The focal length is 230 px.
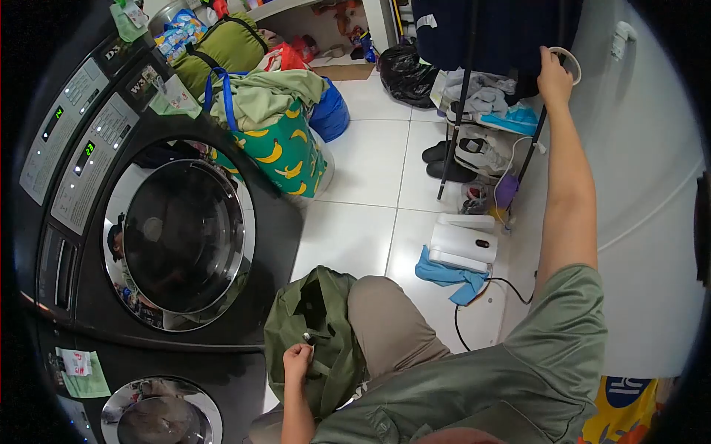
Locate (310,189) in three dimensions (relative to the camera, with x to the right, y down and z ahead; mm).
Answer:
(-212, -156, 865)

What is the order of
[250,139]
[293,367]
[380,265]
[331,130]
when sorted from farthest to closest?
[331,130] → [380,265] → [250,139] → [293,367]

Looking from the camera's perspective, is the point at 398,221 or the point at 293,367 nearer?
the point at 293,367

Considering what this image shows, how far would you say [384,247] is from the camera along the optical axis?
3.089ft

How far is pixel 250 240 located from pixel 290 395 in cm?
52.3

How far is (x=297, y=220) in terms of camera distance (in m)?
1.012

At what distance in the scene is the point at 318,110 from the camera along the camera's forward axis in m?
1.060

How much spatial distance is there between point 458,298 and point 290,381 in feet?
2.137

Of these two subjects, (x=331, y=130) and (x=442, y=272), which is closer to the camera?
(x=442, y=272)

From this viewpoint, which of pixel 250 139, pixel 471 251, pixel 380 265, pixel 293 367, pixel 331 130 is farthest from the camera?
pixel 331 130

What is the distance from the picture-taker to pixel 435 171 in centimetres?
103.3

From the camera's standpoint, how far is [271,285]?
3.212ft

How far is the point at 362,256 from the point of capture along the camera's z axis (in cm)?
94.0

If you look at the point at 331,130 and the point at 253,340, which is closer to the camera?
the point at 253,340

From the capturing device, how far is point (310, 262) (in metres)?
0.970

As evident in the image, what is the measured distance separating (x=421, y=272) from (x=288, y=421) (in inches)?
26.63

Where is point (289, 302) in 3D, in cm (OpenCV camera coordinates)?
(-23.6, 23.1, 66.3)

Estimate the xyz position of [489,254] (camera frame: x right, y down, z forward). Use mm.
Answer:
(477, 94, 772)

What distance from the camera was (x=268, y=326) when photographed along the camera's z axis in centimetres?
74.7

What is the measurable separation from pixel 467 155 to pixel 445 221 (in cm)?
28.6

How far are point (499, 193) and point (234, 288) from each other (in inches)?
41.04

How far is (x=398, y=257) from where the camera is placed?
3.066ft

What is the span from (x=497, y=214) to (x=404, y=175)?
1.540ft
